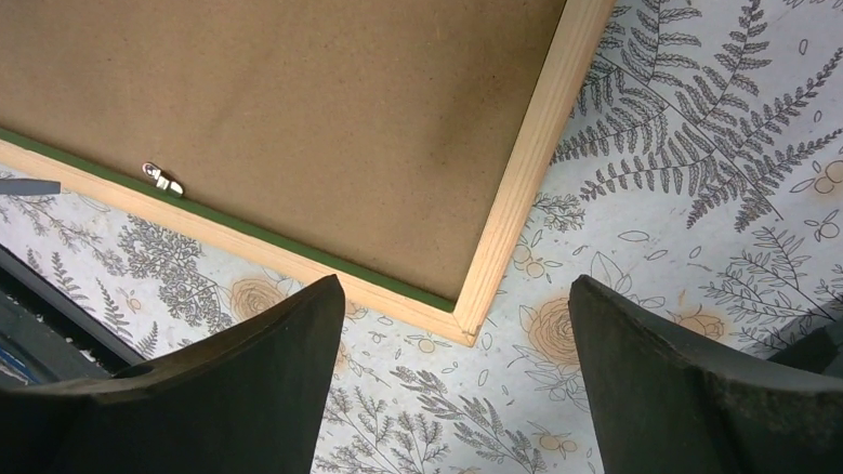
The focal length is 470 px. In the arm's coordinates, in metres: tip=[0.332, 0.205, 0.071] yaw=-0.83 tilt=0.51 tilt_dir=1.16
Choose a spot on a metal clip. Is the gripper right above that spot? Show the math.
Metal clip: at (165, 183)
Spot straight below the gripper: (482, 225)
Offset right in the picture ≈ -0.157 m
Offset up in the picture ≈ 0.006 m
Picture right, in the arm's axes = (cos(yaw), sin(yaw)) = (cos(-0.83), sin(-0.83)) = (0.675, -0.738)
Picture up, in the arm's axes = (-sin(yaw), cos(yaw)) = (0.738, 0.675)
Move = offset right · picture right + offset up · picture up = -0.157 · (0.675, -0.738) + 0.006 · (0.738, 0.675) = (-0.102, 0.120) m
Goal = tip + move = (0.332, 0.205) + (-0.102, 0.120) = (0.230, 0.325) m
Length of the move = √((-0.102)² + 0.120²) = 0.157 m
Lined up (within 0.02 m)? 0.157 ≥ 0.02, so no
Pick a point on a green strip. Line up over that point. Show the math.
Green strip: at (212, 215)
Spot straight below the gripper: (482, 225)
Offset right in the picture ≈ -0.133 m
Offset up in the picture ≈ -0.008 m, after correcting for the viewing angle (in raw pixels, the point is above the landing spot)
Picture right, in the arm's axes = (cos(yaw), sin(yaw)) = (cos(-0.83), sin(-0.83)) = (0.675, -0.738)
Picture up, in the arm's axes = (-sin(yaw), cos(yaw)) = (0.738, 0.675)
Move = offset right · picture right + offset up · picture up = -0.133 · (0.675, -0.738) + (-0.008) · (0.738, 0.675) = (-0.096, 0.093) m
Goal = tip + move = (0.332, 0.205) + (-0.096, 0.093) = (0.236, 0.298) m
Length of the move = √((-0.096)² + 0.093²) = 0.134 m
Already lined up (within 0.02 m)? 0.134 ≥ 0.02, so no
